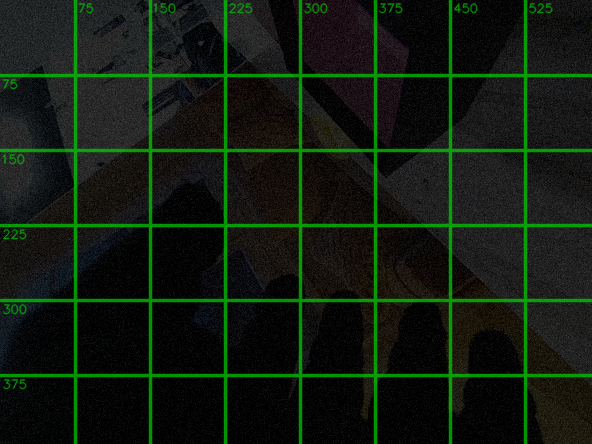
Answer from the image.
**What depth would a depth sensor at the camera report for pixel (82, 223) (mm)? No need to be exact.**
942

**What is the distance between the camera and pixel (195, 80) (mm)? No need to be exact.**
3952

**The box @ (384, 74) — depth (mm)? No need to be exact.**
264

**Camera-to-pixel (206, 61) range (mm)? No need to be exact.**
3647

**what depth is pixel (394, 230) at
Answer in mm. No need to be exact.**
601

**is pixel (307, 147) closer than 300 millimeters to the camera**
No.

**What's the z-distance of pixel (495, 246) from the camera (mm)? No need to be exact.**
330

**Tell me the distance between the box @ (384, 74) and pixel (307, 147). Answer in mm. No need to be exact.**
545

